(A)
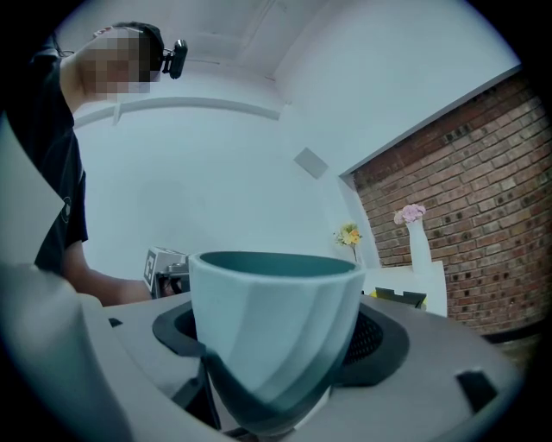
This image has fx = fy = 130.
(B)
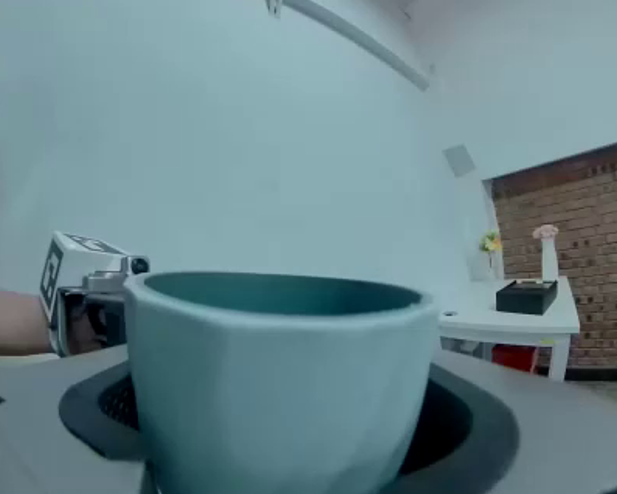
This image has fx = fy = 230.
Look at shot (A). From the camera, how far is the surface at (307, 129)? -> Looks like 904 mm.
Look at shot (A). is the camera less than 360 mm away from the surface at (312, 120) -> no
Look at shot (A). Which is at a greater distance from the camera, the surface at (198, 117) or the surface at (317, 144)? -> The surface at (317, 144), I'd say.
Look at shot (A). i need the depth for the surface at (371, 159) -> About 728 mm.
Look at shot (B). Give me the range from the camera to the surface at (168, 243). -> About 434 mm from the camera.
